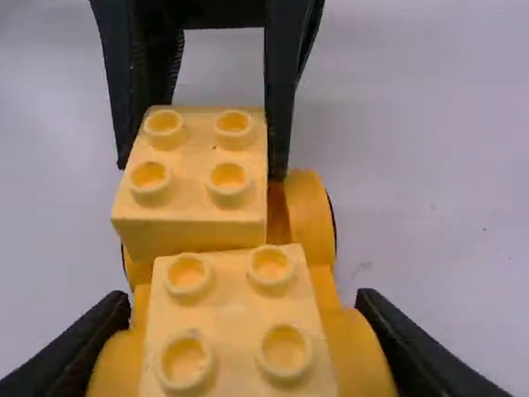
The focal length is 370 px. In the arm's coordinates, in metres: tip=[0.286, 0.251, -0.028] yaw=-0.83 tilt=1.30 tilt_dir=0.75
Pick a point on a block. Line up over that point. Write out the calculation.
Block: pixel (192, 190)
Spot straight below the gripper: (249, 311)
Offset right in the image ≈ -0.010 m
Offset up in the image ≈ 0.007 m
Image right, in the arm's axes = (cos(yaw), sin(yaw)) = (cos(-0.83), sin(-0.83)) = (0.675, -0.738)
Image up, in the arm's axes = (-sin(yaw), cos(yaw)) = (0.738, 0.675)
Move = offset right * image right + offset up * image up = -0.010 * (0.675, -0.738) + 0.007 * (0.738, 0.675) = (-0.002, 0.012) m
Target = tip + move = (0.286, 0.251) + (-0.002, 0.012) = (0.284, 0.263) m
Distance to move = sqrt((-0.002)^2 + 0.012^2) = 0.012 m
Lined up to begin with (within 0.02 m)? 0.012 < 0.02, so yes
